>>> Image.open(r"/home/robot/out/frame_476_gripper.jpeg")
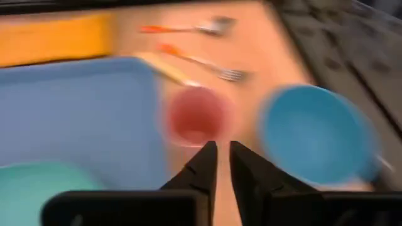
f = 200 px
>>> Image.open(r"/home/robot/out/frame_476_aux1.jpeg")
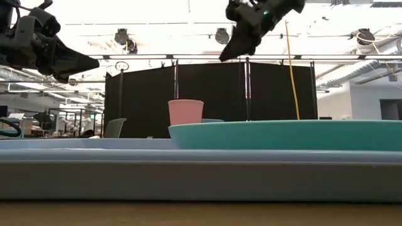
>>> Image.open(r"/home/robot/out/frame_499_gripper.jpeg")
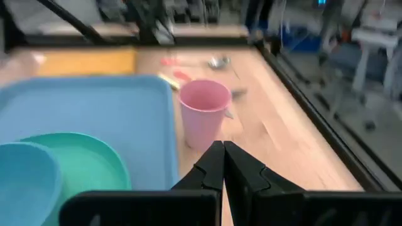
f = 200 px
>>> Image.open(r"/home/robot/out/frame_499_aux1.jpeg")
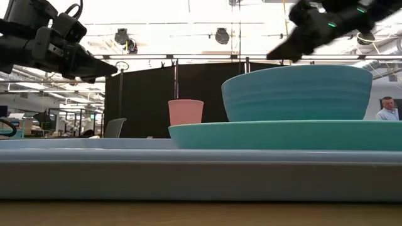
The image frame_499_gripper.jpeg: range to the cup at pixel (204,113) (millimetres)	283
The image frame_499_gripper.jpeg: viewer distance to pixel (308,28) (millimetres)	2803
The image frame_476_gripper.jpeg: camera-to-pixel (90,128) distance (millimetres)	332
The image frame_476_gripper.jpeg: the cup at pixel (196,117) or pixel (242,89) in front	cup at pixel (196,117)
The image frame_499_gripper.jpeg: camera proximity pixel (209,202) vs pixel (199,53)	pixel (209,202)
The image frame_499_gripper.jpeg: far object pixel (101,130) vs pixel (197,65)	pixel (197,65)
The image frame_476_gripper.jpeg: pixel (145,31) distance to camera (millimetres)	459
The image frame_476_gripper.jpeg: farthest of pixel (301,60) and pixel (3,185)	pixel (301,60)
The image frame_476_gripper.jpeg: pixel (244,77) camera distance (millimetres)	403
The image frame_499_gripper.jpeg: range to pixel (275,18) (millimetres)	3335
